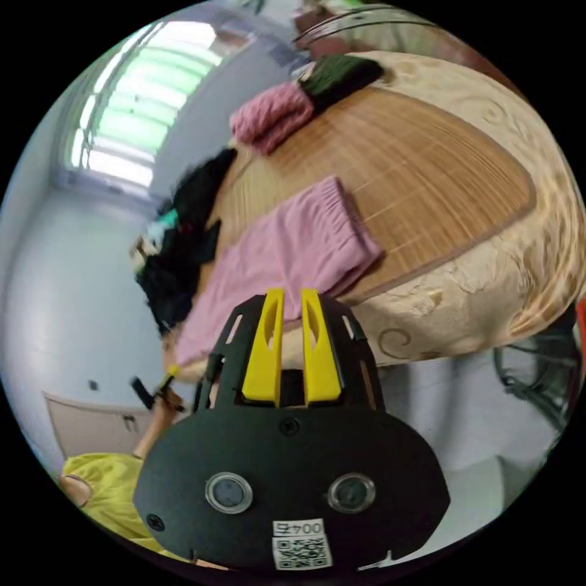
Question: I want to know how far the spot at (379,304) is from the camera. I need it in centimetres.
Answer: 17.7 cm.

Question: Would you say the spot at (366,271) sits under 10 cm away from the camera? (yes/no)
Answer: no

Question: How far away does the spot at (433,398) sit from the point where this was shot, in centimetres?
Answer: I'd say 44.3 cm.

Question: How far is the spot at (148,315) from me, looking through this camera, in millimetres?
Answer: 1417 mm or so.

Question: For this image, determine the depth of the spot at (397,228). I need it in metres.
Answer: Looks like 0.183 m.

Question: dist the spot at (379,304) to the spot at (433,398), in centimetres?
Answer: ~63.1 cm

